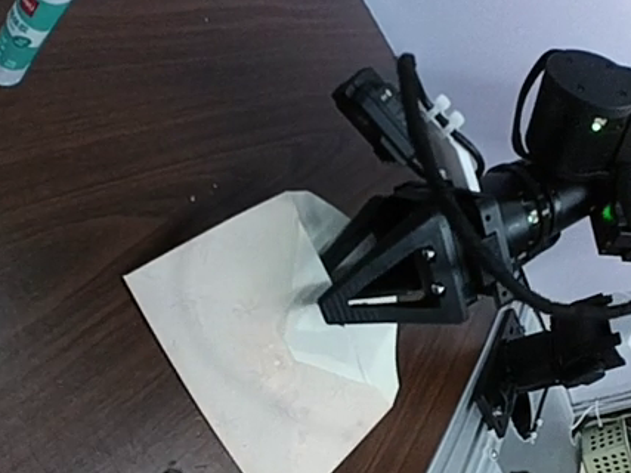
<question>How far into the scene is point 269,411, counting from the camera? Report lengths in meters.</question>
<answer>Point 269,411 sits about 0.279 meters away.</answer>
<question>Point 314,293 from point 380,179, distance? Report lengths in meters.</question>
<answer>approx 0.211 meters</answer>
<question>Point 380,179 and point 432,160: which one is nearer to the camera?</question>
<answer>Pretty sure it's point 432,160.</answer>
